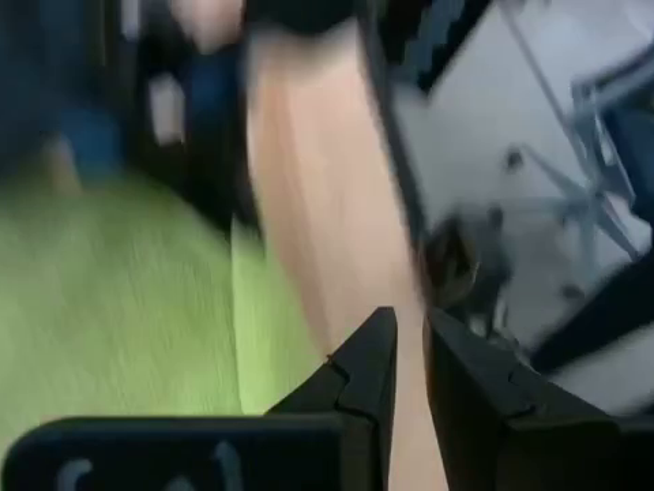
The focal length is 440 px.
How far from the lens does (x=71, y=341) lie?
18.1 centimetres

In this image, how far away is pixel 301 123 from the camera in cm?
27.3

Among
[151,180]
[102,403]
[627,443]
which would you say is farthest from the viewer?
[151,180]

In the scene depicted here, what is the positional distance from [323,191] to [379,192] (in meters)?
0.037

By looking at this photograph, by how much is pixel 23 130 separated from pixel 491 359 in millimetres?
209

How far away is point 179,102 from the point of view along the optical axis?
204 mm

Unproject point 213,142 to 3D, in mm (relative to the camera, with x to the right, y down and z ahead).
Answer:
(-53, -48, 214)

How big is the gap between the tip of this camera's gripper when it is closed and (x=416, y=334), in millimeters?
132

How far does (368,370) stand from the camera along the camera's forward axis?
0.233 feet

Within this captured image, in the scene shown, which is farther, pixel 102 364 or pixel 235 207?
pixel 235 207

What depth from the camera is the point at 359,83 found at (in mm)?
309

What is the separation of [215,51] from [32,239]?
0.109 metres

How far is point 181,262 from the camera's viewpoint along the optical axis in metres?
0.209

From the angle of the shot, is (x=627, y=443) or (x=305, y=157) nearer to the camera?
(x=627, y=443)

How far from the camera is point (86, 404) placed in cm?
17.3

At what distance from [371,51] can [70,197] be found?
0.759 ft

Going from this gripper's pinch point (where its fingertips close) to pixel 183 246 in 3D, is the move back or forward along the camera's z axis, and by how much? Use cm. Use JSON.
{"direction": "forward", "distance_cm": 10.5}

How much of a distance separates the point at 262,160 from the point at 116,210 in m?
0.079

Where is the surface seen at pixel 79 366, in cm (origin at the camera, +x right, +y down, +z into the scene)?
(-9.4, 4.6, 17.8)

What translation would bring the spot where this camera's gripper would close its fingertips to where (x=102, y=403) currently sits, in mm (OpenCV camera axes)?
(-105, 39, 67)

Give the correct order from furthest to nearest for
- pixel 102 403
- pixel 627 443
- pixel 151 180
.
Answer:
pixel 151 180
pixel 102 403
pixel 627 443

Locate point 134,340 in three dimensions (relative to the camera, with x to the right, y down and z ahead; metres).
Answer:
(-0.078, 0.039, 0.188)

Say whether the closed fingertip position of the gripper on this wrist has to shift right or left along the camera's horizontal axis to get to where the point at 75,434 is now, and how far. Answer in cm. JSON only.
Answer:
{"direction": "left", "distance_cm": 4.1}

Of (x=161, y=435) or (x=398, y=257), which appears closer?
(x=161, y=435)

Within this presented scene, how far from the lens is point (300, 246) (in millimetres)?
234

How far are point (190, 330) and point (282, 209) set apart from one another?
8.0 centimetres

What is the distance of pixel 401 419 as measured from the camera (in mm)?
208
